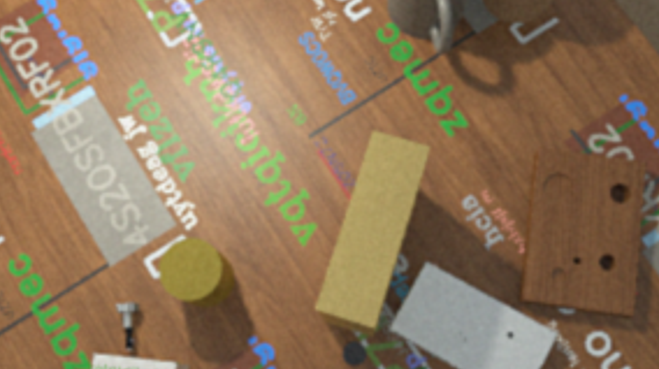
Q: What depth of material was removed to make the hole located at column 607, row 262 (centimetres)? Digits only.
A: 1.4
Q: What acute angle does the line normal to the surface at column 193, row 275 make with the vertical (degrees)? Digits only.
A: 0
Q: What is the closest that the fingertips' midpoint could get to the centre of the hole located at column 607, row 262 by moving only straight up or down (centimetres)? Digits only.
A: 23.3
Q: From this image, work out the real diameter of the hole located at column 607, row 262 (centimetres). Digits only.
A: 1.4
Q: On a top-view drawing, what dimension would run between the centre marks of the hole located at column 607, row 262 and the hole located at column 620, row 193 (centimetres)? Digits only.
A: 6.1
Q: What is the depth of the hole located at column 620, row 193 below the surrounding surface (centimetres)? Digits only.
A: 1.5
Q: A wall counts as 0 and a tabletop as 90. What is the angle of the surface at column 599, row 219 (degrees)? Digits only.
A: 90
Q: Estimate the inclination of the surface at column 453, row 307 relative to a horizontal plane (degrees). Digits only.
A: 0
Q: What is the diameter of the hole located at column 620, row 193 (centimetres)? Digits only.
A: 1.8
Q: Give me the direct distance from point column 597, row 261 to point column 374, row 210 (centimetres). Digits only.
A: 21.1
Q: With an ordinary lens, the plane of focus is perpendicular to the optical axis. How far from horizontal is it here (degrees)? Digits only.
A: 16
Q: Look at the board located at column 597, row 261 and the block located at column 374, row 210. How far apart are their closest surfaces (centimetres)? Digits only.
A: 9.6
